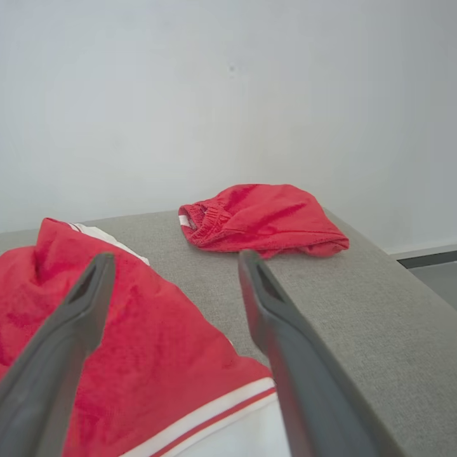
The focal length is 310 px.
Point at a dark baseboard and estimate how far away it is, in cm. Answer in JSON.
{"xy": [444, 258], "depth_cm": 85.8}
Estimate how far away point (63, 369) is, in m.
0.069
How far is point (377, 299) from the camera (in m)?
0.312
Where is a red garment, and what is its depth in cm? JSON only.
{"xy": [266, 218], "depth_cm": 37.5}
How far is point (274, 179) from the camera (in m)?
0.688
